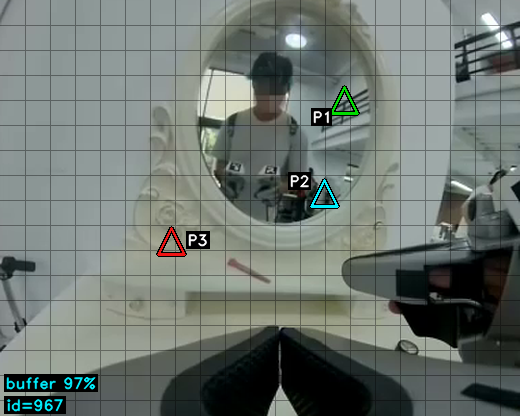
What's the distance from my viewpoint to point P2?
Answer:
50.4 centimeters.
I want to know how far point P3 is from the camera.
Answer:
44.0 centimeters.
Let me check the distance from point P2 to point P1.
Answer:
25.7 centimeters.
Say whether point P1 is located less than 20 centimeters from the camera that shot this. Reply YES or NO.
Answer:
NO.
